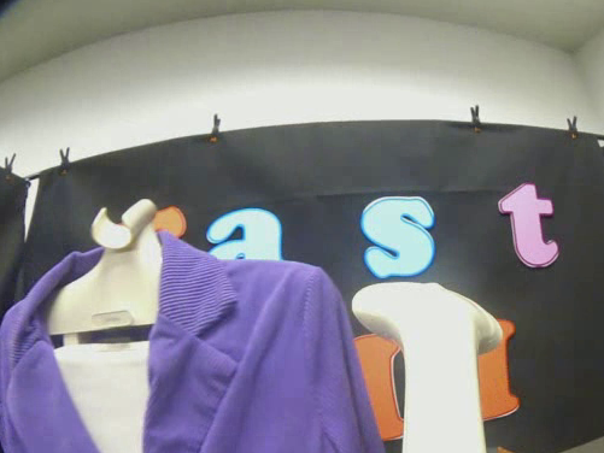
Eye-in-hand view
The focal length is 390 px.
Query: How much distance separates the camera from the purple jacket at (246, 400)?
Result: About 11.6 inches.
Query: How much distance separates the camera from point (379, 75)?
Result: About 65.2 inches.
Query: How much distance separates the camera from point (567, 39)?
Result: About 72.6 inches.
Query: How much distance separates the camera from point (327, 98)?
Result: About 61.7 inches.
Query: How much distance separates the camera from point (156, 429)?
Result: About 10.9 inches.
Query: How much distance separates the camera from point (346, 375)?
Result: About 12.9 inches.
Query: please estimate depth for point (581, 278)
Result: About 37.6 inches.
